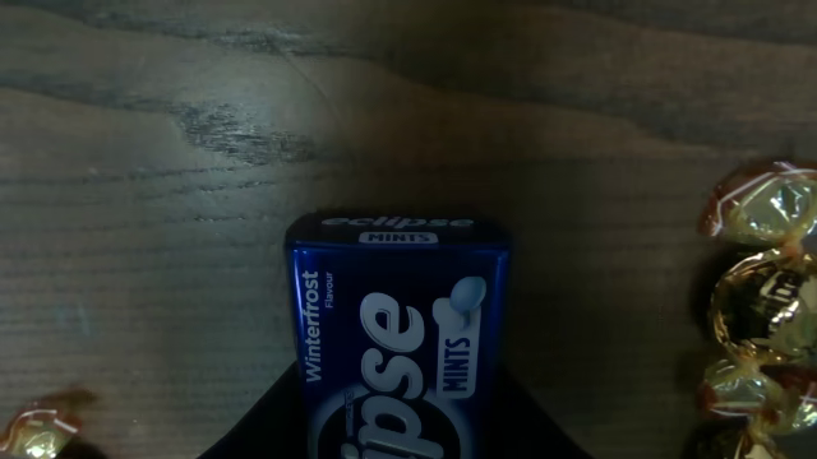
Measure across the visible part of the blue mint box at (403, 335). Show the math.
Physical span ≈ 3.6 cm
Opposite edges: (296, 335), (499, 335)
Span in pixels = 499 − 296 = 203 px
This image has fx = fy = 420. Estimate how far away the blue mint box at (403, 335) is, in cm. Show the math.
Depth = focal length × physical span / span in pixels = 420 × 3.6 / 203 = 7.4 cm
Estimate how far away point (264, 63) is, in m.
0.084
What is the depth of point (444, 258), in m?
0.071
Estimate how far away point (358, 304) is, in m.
0.072
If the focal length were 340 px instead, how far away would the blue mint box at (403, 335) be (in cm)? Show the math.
Depth = focal length × physical span / span in pixels = 340 × 3.6 / 203 = 6.0 cm
